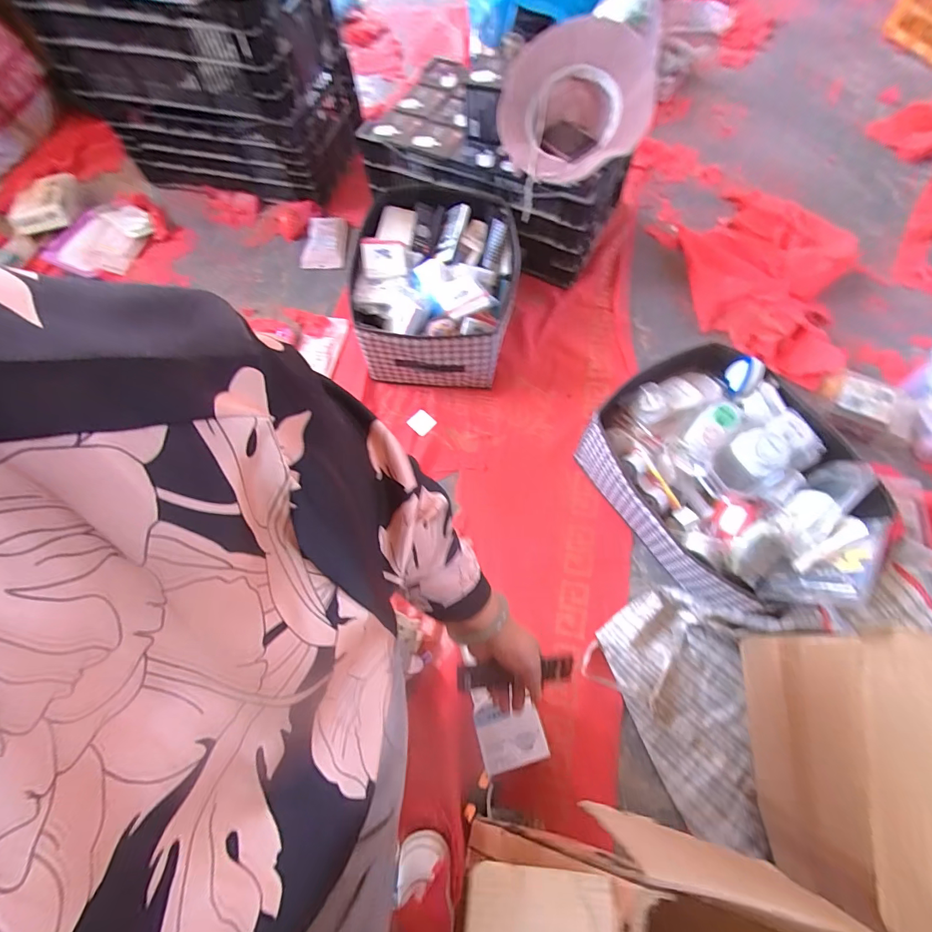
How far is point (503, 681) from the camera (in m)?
0.511
